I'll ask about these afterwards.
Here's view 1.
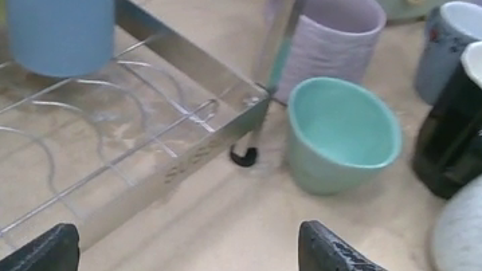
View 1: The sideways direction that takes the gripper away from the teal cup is left.
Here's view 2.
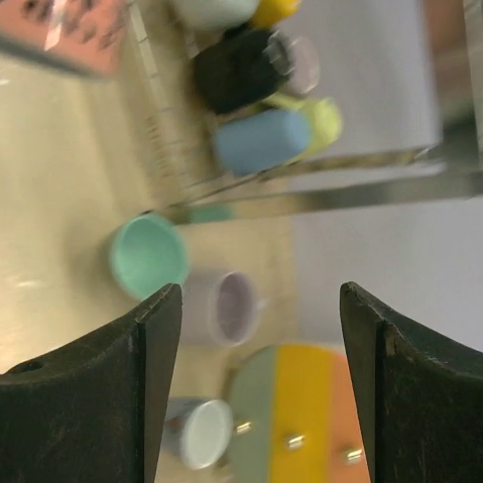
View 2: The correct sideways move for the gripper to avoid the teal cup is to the right.
